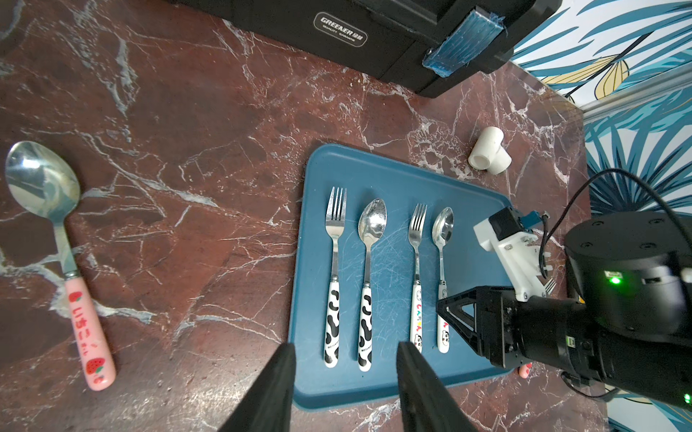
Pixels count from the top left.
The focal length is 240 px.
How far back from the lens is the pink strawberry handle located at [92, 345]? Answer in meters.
Approximately 0.180 meters

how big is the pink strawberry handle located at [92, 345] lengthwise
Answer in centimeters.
Approximately 8.1 centimeters

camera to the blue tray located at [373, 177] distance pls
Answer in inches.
Approximately 12.4 inches

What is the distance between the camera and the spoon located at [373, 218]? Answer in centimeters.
Approximately 28.3 centimeters

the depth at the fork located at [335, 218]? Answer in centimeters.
Approximately 28.1 centimeters

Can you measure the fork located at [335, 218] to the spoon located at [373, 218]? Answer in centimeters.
Approximately 4.5 centimeters

